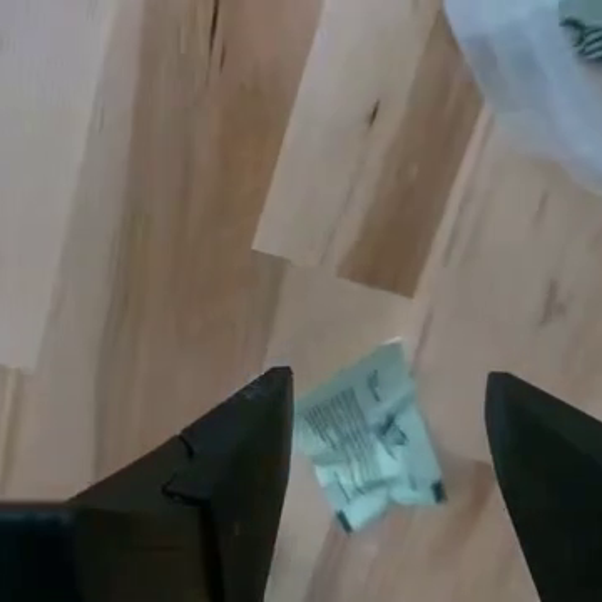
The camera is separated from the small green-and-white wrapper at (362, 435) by 16 cm.
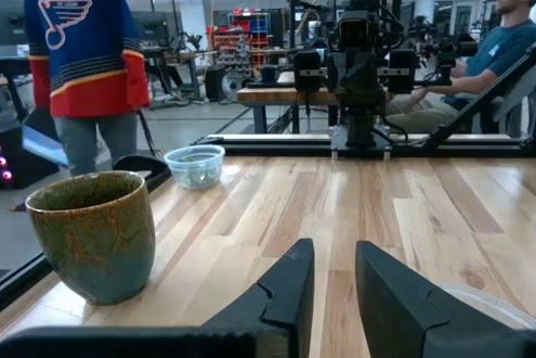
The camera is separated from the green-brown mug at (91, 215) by 29 cm.
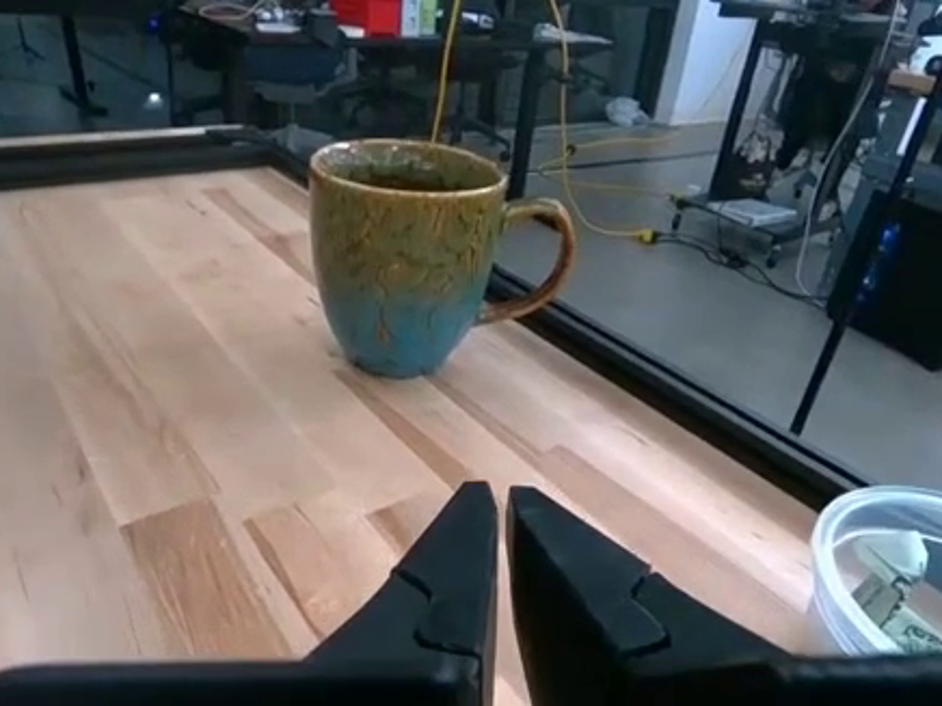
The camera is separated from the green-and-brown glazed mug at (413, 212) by 33 cm.
